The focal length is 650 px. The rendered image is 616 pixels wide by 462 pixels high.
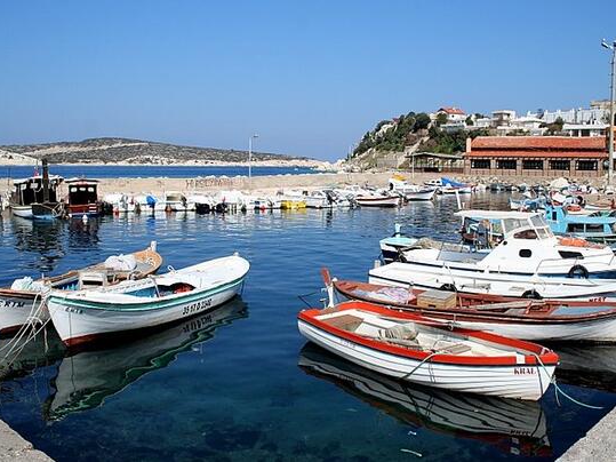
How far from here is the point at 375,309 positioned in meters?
15.5

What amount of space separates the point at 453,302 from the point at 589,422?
4.90 metres

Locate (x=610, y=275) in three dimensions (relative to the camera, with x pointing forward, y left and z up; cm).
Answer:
(2012, -952, -138)

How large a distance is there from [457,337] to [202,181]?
56494 millimetres

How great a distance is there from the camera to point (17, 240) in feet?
117

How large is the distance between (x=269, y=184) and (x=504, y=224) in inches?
2202

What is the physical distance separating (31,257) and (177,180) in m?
37.4

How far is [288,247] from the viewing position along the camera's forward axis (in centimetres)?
3319

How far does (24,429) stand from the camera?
37.6ft

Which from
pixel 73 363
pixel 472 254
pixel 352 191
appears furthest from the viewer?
pixel 352 191

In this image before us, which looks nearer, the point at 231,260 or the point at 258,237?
the point at 231,260

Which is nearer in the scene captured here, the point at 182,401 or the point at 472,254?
the point at 182,401

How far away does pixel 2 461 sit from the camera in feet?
25.8

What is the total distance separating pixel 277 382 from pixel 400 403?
275cm

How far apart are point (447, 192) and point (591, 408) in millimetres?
68560

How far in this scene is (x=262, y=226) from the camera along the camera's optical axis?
43318 millimetres

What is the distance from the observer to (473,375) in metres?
11.8

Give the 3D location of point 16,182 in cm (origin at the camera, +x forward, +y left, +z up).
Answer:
(4969, 2177, 363)

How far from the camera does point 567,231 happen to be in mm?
30255

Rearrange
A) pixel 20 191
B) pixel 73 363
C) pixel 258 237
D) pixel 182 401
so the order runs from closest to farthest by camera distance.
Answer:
pixel 182 401, pixel 73 363, pixel 258 237, pixel 20 191

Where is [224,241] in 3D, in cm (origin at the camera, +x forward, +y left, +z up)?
(3572, 453, -59)

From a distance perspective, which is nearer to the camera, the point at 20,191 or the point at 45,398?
the point at 45,398

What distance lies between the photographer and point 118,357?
50.6 feet
